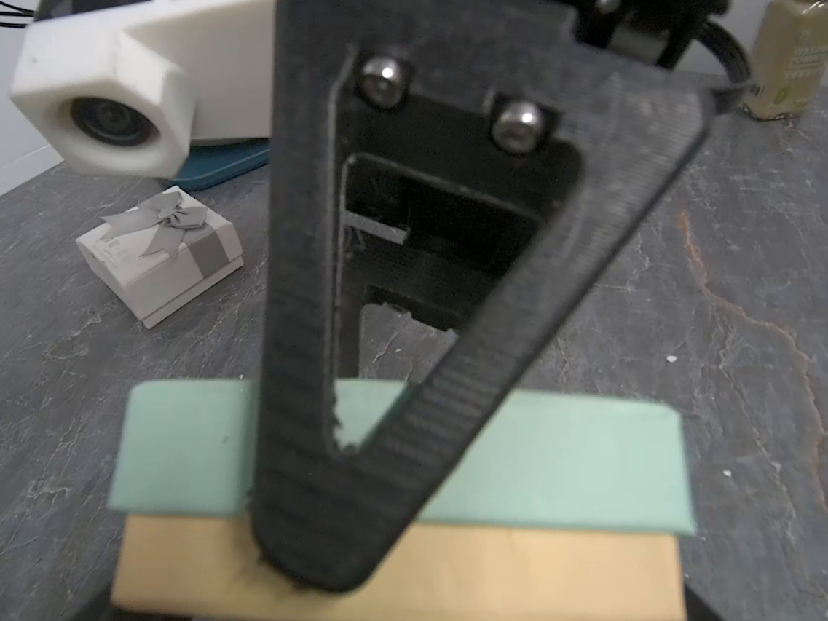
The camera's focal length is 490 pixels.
Question: How far forward until the jaws are level with the white box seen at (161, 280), in metres?
Answer: 0.200 m.

Question: For the grey ribbon, what's the left/right correction for the gripper, in metres?
Answer: Left by 0.142 m.

Question: Estimate how far the white box sits to the left or right of the gripper tips. Give it in metres.
Answer: Left by 0.144 m.

